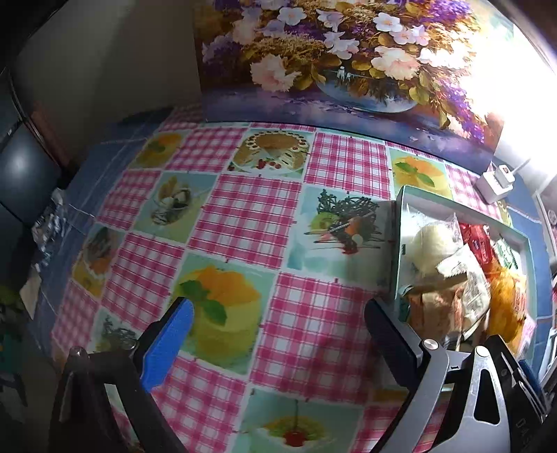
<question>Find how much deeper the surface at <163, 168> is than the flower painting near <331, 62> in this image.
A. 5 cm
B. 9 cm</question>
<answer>B</answer>
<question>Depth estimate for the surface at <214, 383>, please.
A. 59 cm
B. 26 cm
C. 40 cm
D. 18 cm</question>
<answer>D</answer>
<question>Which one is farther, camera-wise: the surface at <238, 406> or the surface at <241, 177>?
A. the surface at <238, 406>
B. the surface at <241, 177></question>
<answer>B</answer>
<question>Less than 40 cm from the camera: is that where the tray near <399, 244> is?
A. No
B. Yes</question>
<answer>B</answer>
